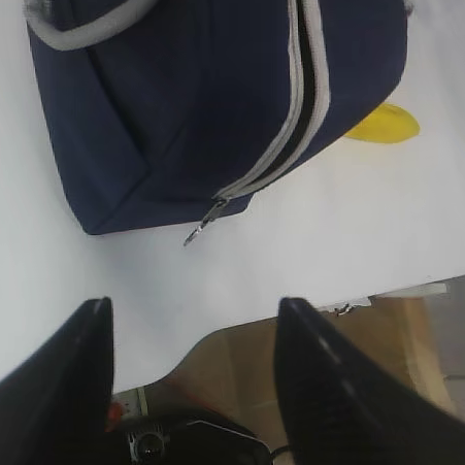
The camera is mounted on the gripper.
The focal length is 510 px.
Determine whether the bag seen at (207, 84) is within 0.069 meters of the end-effector fingertips.
Nope
